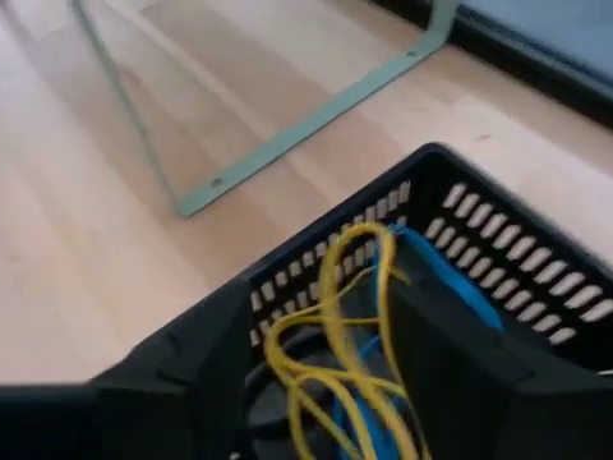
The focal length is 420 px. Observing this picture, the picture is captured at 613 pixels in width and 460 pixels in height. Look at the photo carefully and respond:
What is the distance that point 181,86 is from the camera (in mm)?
290

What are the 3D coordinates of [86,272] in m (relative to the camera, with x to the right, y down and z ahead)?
(-0.118, 0.023, 0.215)

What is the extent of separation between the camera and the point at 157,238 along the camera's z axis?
226mm

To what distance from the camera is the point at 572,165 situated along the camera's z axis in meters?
0.248

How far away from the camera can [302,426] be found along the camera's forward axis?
0.168 m

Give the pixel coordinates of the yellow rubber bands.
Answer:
(323, 335)

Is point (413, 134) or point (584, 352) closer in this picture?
point (584, 352)

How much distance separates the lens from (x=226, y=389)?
7.9 cm

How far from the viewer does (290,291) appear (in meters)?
0.175

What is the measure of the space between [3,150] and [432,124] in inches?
11.00

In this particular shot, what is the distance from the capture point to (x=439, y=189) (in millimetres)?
192

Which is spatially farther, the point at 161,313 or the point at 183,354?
the point at 161,313

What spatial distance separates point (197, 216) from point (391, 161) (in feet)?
0.390

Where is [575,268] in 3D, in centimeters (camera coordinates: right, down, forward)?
(10.2, 1.5, 16.2)

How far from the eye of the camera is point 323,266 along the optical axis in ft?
0.578

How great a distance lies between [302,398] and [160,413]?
12.5 centimetres

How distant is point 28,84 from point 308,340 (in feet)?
0.925

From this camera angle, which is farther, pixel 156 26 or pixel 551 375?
pixel 156 26
